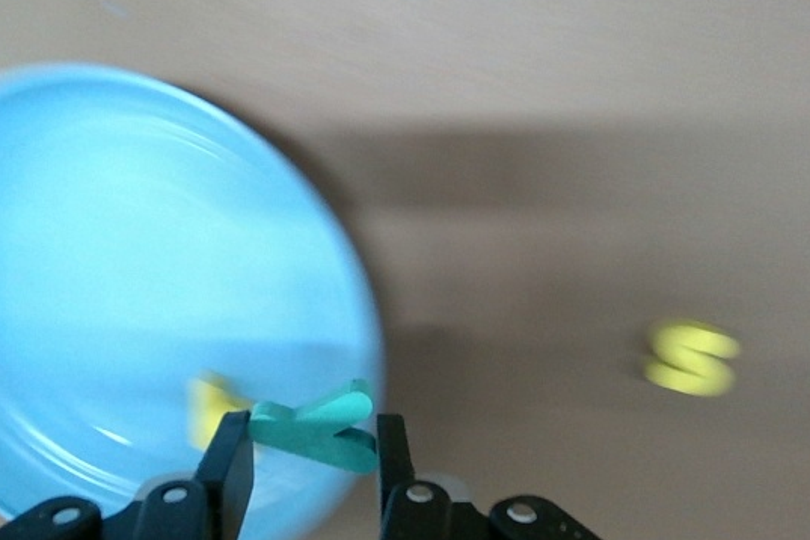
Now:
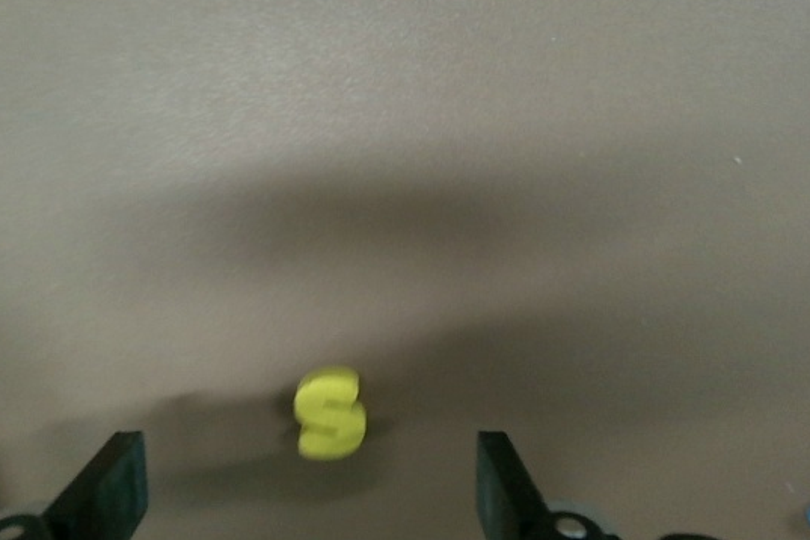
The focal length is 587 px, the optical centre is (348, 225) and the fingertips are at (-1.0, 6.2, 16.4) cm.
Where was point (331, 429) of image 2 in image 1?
[698, 372]
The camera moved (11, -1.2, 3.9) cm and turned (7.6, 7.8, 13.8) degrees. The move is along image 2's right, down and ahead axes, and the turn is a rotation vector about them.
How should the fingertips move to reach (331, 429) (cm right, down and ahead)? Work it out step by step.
Same point in image 1: (698, 372)
Lens distortion: small
With the camera's turn undone = (698, 372) rotated by (-7.6, -7.8, -13.8) degrees = (639, 367)
Shift in x = 639 - 331 = 308 px
Pixels from centre = 639 - 348 = 291 px
Depth = (focal length * move right - pixels from centre * move ahead) / shift = (587 * 11 - 291 * 3.9) / 308 = (6457 - 1134.9) / 308 = 5322.1 / 308 = 17.3 cm
Right of the camera = (x - centre x) * depth / focal length = (331 - 348) * 17.3 / 587 = -0.5 cm
Down from the camera = (y - centre y) * depth / focal length = (429 - 225) * 17.3 / 587 = 6.0 cm
Offset = (right, down, depth) - fingertips = (-0.5, 6.0, 17.3) - (-1.0, 6.2, 16.4) = (0.5, -0.2, 0.9) cm
Would closing now pinch that exact spot? maybe
